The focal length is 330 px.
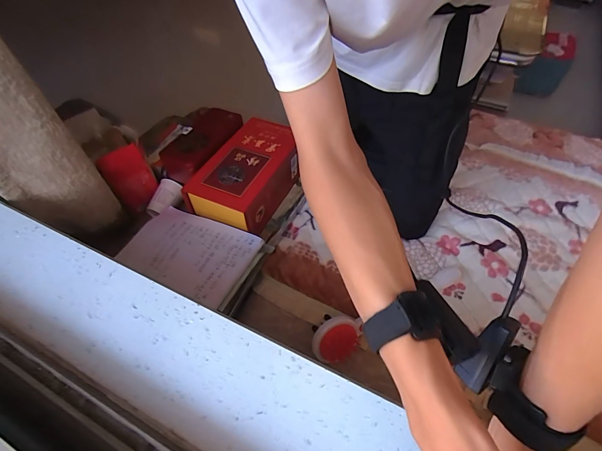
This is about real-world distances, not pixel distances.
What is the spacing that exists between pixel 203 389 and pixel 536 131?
1056mm

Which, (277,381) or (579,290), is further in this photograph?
(277,381)

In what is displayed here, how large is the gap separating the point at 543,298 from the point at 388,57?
558 millimetres

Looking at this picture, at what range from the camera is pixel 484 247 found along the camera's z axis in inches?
28.83

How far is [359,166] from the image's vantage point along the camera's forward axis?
0.984 feet

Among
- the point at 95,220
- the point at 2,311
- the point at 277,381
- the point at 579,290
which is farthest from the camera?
the point at 95,220

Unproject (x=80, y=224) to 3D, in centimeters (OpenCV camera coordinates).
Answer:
(-43.8, -0.1, 64.7)

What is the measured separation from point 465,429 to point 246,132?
74.0 centimetres

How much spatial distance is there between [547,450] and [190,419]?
0.306 metres

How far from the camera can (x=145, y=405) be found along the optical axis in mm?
341

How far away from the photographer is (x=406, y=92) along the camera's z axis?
53.2cm

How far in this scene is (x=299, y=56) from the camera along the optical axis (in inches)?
9.73

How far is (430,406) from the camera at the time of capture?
0.683 feet

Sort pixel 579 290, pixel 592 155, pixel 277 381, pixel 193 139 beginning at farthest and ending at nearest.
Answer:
pixel 592 155 → pixel 193 139 → pixel 277 381 → pixel 579 290

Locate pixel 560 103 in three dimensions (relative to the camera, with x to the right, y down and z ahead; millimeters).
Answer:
(1501, -706, 1886)

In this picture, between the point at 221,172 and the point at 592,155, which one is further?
the point at 592,155

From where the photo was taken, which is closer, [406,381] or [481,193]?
[406,381]

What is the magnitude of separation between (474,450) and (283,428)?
192 mm

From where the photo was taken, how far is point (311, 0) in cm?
23.7

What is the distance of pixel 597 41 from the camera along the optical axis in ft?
6.056

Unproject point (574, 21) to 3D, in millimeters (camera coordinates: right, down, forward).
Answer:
(1613, -1205, 1921)

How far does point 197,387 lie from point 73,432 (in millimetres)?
121

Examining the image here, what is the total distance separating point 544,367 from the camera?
216mm
